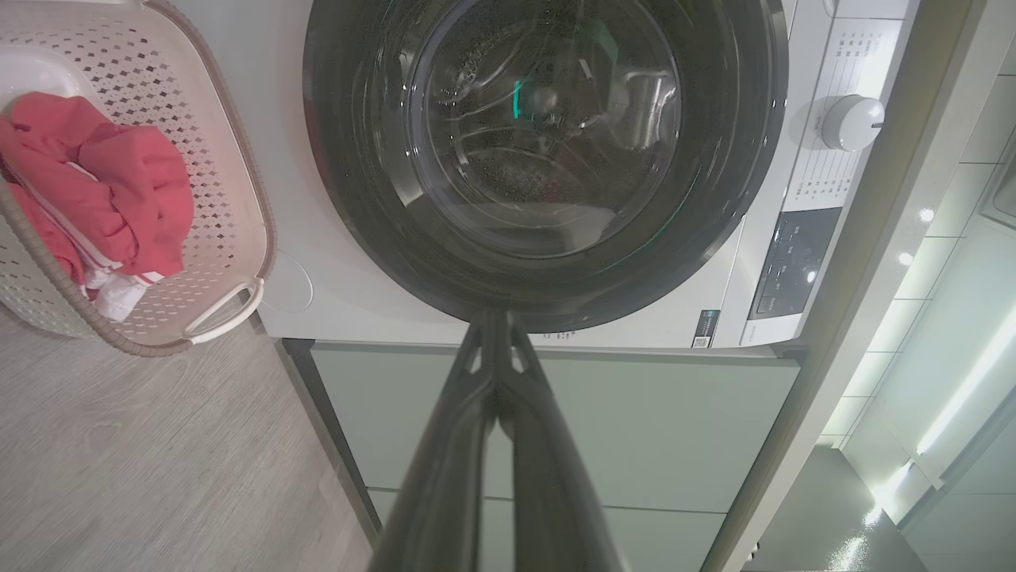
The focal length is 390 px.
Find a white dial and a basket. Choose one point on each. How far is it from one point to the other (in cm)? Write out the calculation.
White dial: at (852, 124), depth ≈ 39.4 cm
Basket: at (117, 54), depth ≈ 37.1 cm
Offset across the image ≈ 77.1 cm
Depth offset = 39.4 − 37.1 = 2.3 cm
Straight-line distance = √(offset across the image² + depth offset²) = √(77.1² + 2.3²) = 77.1 cm
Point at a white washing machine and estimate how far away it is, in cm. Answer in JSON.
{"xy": [633, 195], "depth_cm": 46.3}
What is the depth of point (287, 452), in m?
0.757
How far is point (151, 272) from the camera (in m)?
0.350
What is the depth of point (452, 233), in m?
0.508
